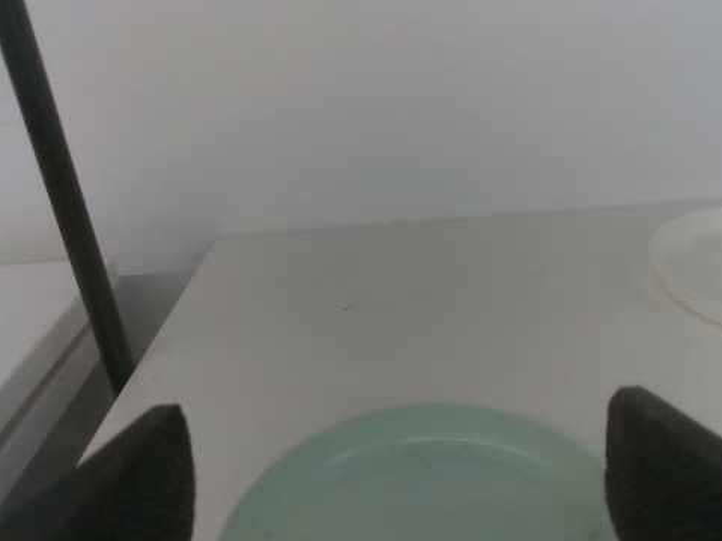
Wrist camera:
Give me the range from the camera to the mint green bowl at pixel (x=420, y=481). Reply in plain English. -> The camera is 0.338m from the mint green bowl at pixel (x=420, y=481).
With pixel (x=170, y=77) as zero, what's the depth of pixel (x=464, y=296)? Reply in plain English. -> That's about -0.096m.
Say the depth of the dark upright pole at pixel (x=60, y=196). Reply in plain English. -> I'd estimate 0.413m.
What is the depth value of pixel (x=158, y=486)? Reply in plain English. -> Estimated at 0.103m.
